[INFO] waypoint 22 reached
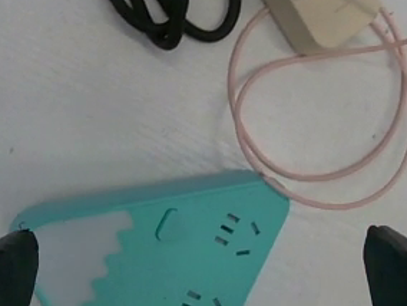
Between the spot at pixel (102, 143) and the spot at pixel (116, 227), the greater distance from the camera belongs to the spot at pixel (102, 143).
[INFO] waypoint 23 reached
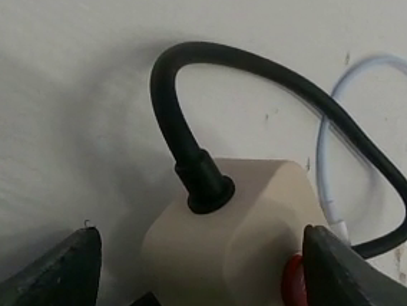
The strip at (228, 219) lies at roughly 13.6 cm from the camera.
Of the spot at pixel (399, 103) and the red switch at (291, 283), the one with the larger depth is the spot at pixel (399, 103).
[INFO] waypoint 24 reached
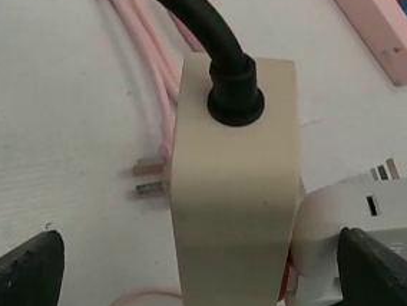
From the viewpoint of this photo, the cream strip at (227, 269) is 14.6 cm away.
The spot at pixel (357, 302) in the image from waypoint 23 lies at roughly 9.5 cm from the camera.
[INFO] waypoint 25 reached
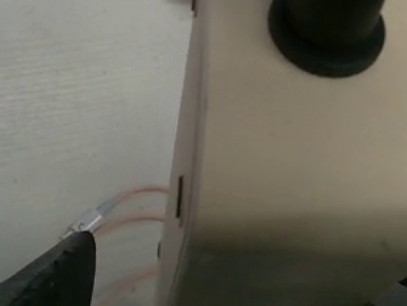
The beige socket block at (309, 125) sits 5.9 cm from the camera.
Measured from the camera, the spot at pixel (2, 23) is 25.8 cm away.
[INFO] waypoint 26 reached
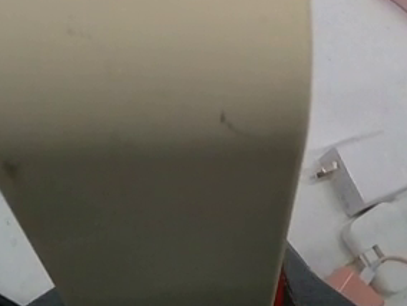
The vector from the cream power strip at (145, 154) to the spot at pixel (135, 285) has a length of 2.6 cm.
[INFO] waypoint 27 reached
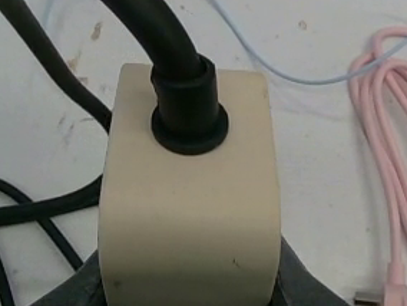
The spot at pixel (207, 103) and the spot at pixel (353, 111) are 34.7 cm apart.
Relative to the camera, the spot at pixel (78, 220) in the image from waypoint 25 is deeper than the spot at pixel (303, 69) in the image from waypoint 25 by 20.7 cm.
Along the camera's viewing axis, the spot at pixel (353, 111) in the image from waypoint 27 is 42.5 cm out.
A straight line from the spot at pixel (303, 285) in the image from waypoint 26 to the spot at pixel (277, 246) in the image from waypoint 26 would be 4.0 cm long.
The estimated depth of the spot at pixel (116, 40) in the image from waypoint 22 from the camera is 29.6 cm.
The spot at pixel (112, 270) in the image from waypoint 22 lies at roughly 25.3 cm from the camera.
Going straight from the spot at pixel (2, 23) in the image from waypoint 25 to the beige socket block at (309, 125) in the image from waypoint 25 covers 23.1 cm.
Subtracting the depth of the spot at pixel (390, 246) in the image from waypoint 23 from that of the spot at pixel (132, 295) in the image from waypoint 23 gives -10.7 cm.
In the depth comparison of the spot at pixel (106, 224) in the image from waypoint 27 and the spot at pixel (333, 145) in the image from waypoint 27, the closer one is the spot at pixel (106, 224) in the image from waypoint 27.
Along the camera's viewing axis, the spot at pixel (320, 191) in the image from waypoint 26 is 45.8 cm out.
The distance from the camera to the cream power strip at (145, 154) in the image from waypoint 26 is 5.3 cm.
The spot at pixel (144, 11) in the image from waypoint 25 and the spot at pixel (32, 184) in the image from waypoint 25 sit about 10.7 cm from each other.
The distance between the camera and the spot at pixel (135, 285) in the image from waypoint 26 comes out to 7.3 cm.
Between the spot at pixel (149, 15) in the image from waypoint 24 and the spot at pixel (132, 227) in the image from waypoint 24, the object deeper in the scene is the spot at pixel (149, 15) in the image from waypoint 24.
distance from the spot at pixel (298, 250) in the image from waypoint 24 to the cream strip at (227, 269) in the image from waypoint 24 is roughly 2.3 cm
